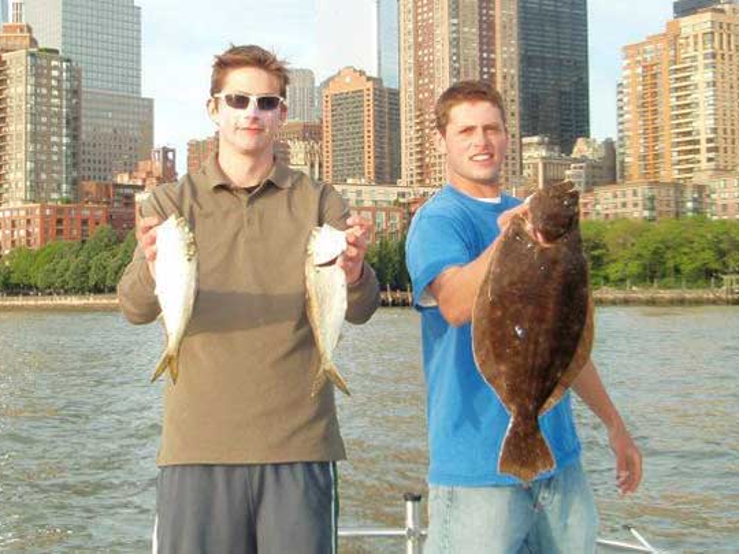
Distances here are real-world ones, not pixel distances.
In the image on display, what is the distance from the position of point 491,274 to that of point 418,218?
75cm

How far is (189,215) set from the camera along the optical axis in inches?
179

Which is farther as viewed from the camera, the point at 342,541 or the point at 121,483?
the point at 121,483

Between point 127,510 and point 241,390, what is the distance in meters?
11.1

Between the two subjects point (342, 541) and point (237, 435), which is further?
point (342, 541)

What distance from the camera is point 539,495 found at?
441 cm

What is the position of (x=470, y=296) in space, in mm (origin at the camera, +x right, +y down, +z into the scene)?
(374, 71, 4018)

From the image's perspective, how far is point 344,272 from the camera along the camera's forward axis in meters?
4.29

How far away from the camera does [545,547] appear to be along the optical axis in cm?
446

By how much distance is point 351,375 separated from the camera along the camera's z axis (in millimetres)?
34310

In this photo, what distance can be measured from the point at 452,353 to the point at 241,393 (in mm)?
883

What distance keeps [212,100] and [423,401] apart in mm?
22779

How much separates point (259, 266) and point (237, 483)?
91cm

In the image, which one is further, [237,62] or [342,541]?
[342,541]

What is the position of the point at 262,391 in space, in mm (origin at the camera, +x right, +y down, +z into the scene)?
(-444, 475, 4463)

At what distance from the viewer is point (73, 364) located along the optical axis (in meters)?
41.4

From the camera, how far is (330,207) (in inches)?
183

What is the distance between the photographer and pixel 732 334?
5381cm

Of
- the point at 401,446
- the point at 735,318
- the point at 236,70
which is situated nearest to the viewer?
the point at 236,70

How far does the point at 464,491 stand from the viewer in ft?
14.3

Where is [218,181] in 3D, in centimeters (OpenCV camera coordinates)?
(-65, -41, 461)

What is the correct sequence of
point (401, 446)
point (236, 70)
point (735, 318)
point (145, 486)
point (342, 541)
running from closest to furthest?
point (236, 70) < point (342, 541) < point (145, 486) < point (401, 446) < point (735, 318)

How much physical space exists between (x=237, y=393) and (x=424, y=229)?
103 centimetres
